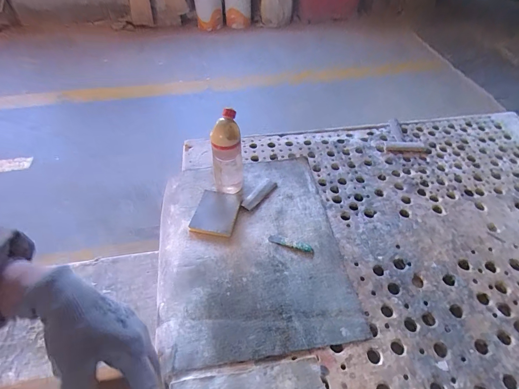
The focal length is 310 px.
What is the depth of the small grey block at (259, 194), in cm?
81.8
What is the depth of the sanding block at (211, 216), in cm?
76.7
